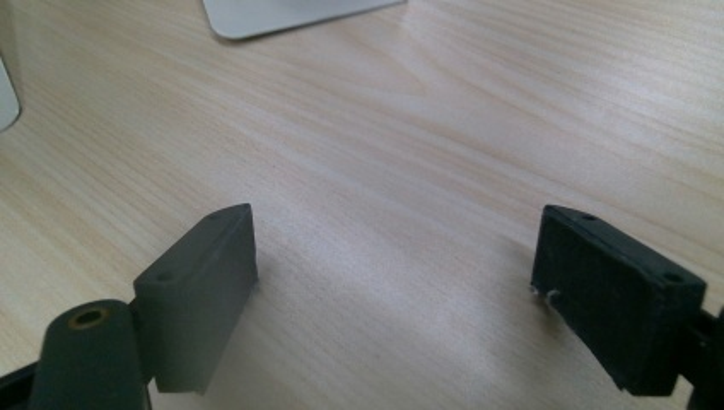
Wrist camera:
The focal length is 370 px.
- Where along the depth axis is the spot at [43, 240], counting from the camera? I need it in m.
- 0.110 meters
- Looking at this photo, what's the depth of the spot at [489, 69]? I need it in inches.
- 5.7 inches
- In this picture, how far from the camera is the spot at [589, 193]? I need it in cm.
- 11.7 centimeters
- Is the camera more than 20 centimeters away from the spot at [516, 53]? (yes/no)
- no
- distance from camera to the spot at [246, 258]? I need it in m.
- 0.080 meters
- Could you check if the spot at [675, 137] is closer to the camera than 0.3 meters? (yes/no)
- yes
